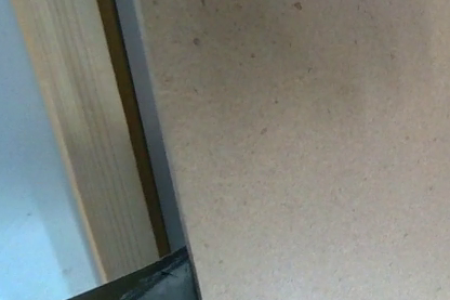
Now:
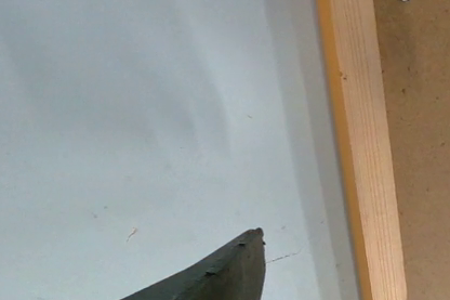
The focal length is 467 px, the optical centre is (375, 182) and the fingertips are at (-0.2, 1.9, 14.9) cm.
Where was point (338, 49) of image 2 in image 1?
out of view
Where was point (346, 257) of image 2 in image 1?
[79, 259]
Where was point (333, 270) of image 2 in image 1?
[59, 279]
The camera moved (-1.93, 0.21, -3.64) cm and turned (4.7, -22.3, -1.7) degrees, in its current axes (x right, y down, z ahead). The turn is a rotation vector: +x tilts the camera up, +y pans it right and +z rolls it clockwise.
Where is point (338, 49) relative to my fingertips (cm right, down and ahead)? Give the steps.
In image 1: out of view, so can't triangulate
Depth by eye: about 15.3 cm
Right of the camera = (x - centre x) * depth / focal length = (338 - 375) * 15.3 / 467 = -1.2 cm
Down from the camera = (y - centre y) * depth / focal length = (49 - 182) * 15.3 / 467 = -4.4 cm
Offset = (right, down, depth) - fingertips = (-1.2, -4.4, 15.3) - (-0.2, 1.9, 14.9) = (-1.0, -6.3, 0.4) cm
Between the fingers? no
